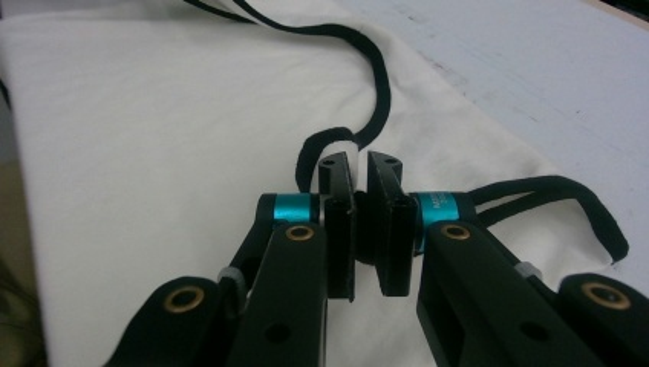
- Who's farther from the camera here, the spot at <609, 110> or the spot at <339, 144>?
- The spot at <609, 110> is further.
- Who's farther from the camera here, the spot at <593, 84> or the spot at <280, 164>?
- The spot at <593, 84> is further.
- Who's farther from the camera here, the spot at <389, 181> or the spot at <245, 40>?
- The spot at <245, 40> is further.
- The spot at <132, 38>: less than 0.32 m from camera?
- Yes
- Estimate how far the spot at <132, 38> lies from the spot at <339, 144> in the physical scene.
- 0.177 m
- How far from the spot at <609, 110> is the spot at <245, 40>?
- roughly 0.266 m
